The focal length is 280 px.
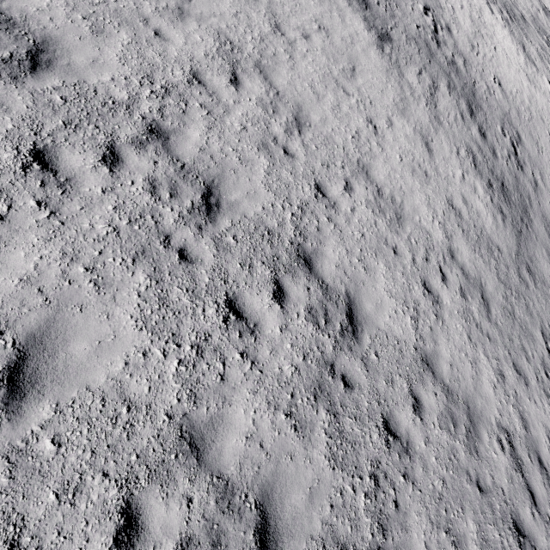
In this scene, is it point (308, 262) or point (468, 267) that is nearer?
point (308, 262)

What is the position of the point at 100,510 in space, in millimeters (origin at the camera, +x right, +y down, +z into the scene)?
(-2187, 2950, 3439)

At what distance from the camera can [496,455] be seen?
6.83 meters

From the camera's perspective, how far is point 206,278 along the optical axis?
5164 millimetres

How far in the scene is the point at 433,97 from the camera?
12.1 m

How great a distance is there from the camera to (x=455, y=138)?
11.8 m

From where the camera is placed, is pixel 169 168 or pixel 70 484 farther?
pixel 169 168

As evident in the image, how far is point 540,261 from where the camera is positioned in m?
11.9

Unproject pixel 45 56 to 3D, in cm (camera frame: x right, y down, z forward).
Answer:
(-446, -425, 534)

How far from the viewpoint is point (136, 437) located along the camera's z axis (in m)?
3.85

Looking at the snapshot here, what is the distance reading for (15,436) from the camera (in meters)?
3.35

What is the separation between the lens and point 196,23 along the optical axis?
24.2ft

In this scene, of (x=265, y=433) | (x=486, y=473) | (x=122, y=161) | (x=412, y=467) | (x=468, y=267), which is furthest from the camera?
(x=468, y=267)

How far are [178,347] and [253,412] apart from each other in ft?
5.49

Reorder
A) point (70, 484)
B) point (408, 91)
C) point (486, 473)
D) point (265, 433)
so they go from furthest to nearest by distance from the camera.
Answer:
point (408, 91) → point (486, 473) → point (265, 433) → point (70, 484)

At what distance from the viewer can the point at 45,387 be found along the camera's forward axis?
3639mm

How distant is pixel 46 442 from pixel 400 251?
841cm

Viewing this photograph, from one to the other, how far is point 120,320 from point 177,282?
1.08 meters

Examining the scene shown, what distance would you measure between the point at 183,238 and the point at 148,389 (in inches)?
105

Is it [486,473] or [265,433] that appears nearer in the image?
[265,433]

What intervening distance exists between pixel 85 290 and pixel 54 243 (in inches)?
34.7

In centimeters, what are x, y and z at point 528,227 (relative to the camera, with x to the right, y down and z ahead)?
(1145, -216, 1245)

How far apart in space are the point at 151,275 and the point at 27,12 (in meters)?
5.99
